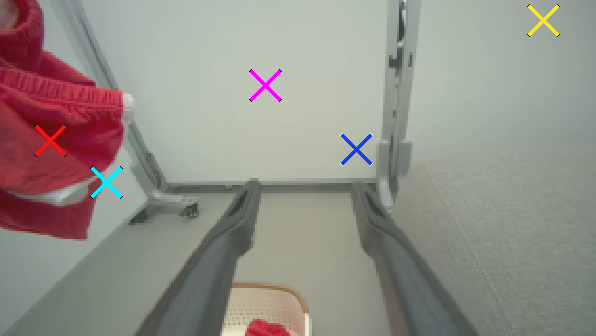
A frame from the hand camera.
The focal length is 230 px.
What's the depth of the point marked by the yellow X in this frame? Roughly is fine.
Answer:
54 centimeters
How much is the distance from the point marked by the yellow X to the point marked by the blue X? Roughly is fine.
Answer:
59 centimeters
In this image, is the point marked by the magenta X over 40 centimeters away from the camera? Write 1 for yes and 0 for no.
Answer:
1
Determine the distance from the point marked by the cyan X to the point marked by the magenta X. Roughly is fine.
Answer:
64 centimeters
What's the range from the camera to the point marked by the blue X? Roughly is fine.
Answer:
82 centimeters
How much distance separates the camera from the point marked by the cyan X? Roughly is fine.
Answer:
77 centimeters
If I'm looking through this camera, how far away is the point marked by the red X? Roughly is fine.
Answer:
15 centimeters
